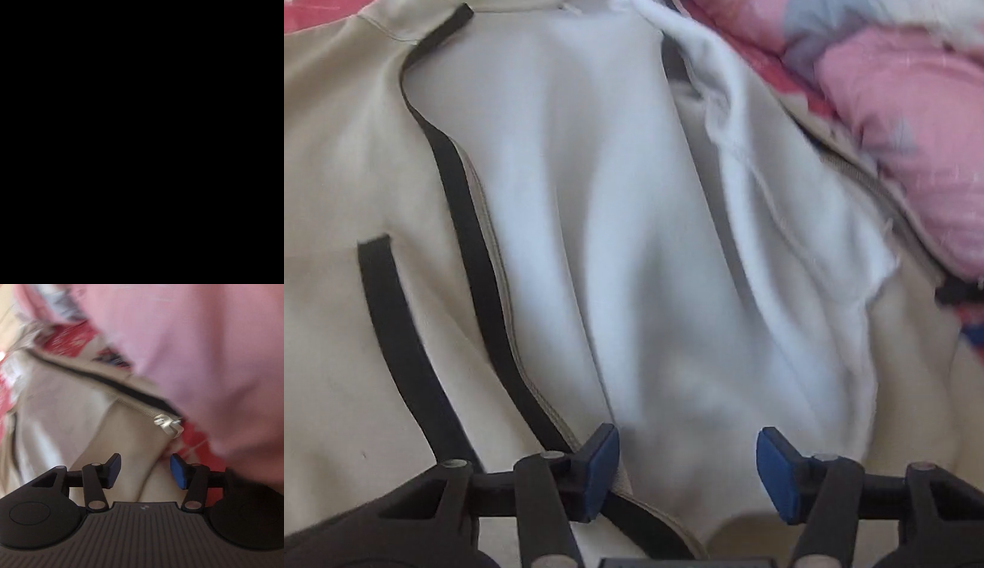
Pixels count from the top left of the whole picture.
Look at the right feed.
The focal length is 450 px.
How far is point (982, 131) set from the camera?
0.28 m

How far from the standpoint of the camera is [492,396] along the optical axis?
14.8cm

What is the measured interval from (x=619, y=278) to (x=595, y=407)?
0.177 ft

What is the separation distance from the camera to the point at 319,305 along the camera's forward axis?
15.3 cm

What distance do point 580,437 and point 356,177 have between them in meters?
0.17

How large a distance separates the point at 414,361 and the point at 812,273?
17.9 centimetres

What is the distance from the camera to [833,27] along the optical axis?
0.37m

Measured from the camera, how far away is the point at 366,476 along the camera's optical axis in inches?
5.01

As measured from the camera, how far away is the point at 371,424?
136 millimetres

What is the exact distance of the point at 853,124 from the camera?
401mm

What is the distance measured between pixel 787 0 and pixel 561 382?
0.45m

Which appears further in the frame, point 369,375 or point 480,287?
point 480,287

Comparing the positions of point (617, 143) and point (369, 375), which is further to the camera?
point (617, 143)

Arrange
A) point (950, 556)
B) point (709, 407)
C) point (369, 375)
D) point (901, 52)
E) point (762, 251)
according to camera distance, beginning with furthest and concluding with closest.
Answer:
point (901, 52), point (762, 251), point (709, 407), point (369, 375), point (950, 556)

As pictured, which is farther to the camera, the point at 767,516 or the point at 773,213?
the point at 773,213

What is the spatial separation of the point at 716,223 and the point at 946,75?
0.32 metres

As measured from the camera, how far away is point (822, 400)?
173mm

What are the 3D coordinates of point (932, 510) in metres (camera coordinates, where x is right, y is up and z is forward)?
(0.052, -0.040, 0.059)

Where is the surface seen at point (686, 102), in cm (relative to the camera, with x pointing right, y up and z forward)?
(2.8, 10.7, 24.6)

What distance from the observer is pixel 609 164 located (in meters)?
0.22

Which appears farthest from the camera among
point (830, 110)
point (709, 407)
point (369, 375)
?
point (830, 110)

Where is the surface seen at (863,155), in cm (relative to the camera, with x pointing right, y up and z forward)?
(22.8, 13.8, 40.2)

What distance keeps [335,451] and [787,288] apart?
198 mm
